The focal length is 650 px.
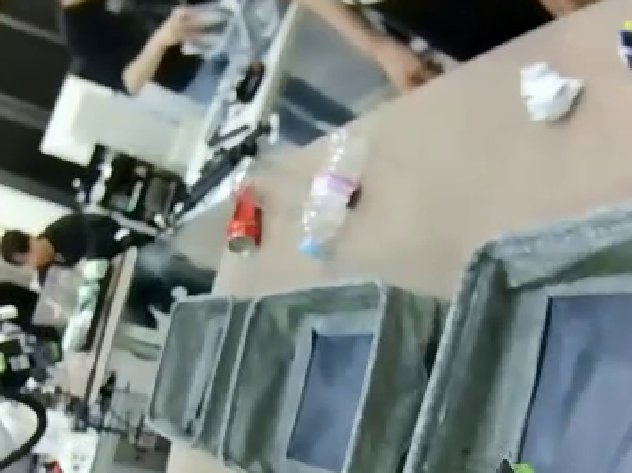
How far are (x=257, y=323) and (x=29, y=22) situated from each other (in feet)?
18.905

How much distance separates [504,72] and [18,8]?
5.902 metres

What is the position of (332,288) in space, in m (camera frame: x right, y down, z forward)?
(0.017, 0.052, 0.666)

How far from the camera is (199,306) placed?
1082mm

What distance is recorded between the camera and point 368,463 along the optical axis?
20.82 inches

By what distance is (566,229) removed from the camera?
414 millimetres

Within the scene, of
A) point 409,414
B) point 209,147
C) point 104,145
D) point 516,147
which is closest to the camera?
point 409,414

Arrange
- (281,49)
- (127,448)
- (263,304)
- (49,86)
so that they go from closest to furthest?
(263,304), (281,49), (127,448), (49,86)

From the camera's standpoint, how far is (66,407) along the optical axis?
8.330 feet

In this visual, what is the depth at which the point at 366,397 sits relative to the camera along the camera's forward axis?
534 millimetres

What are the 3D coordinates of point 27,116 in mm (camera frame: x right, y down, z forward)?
(-2853, -1261, 6049)

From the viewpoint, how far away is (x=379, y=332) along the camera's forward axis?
0.551 metres

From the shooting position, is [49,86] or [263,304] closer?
[263,304]

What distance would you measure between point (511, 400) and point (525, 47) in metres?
0.372

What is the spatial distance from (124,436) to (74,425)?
0.274 meters

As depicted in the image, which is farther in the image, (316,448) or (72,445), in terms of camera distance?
(72,445)

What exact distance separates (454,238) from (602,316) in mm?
220

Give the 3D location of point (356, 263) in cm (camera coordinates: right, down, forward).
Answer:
(4.9, 3.2, 79.5)

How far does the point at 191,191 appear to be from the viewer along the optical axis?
7.309 ft

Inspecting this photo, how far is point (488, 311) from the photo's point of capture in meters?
0.502

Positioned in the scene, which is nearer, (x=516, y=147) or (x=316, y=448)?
(x=516, y=147)

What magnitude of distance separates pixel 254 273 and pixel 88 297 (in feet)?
6.040

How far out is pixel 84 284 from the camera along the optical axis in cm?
277.0
